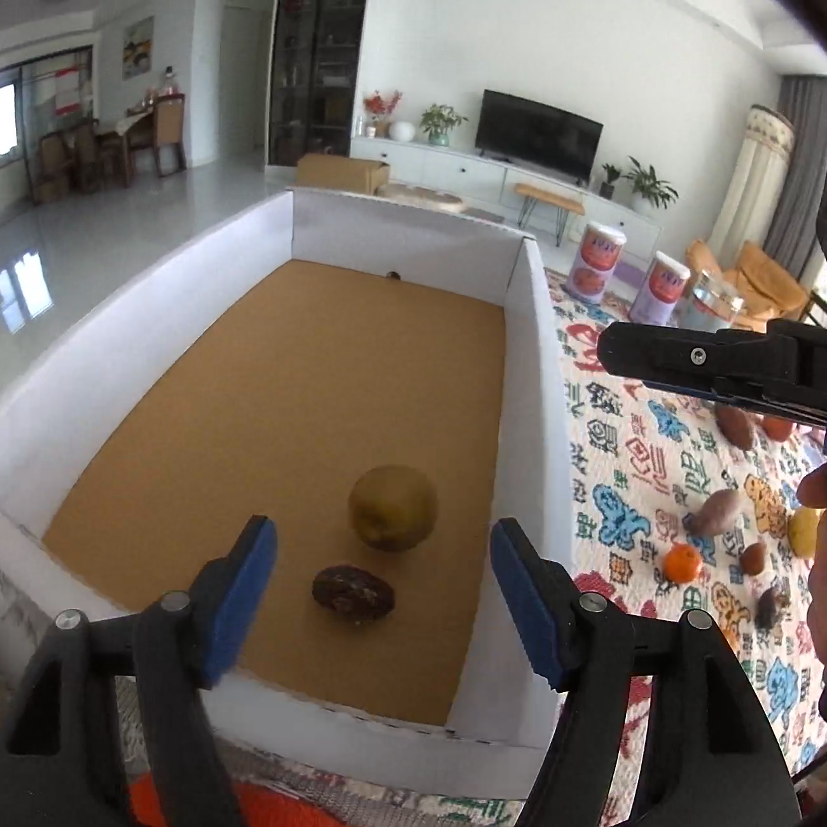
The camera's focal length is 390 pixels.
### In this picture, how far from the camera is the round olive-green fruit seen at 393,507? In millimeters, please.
~190 millimeters

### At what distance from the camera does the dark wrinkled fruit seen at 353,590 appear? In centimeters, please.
~17.8 centimeters

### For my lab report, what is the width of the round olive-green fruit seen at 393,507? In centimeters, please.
~4.7 centimeters

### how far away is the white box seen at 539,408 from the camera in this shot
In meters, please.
~0.200 meters

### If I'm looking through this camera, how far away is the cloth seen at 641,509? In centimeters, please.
~27.4 centimeters

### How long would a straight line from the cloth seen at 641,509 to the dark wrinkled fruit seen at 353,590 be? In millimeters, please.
~253 millimeters

